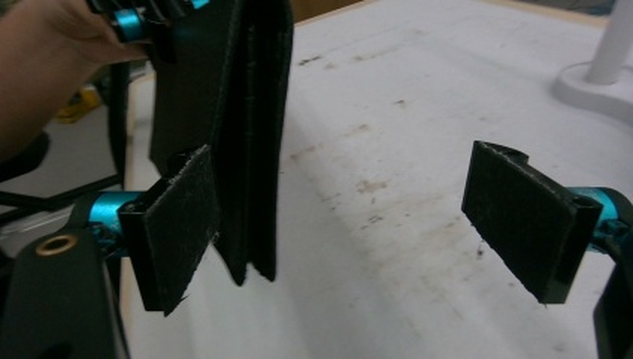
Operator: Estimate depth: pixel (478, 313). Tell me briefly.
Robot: The camera is separated from pixel (478, 313) by 16.0 cm.
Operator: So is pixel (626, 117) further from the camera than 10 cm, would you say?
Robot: Yes.
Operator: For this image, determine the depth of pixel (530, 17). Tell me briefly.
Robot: From the lens, pixel (530, 17) is about 40.2 cm away.
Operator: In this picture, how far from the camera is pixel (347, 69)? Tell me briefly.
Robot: Measured from the camera, pixel (347, 69) is 38.6 cm away.
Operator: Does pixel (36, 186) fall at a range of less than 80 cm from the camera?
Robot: No.
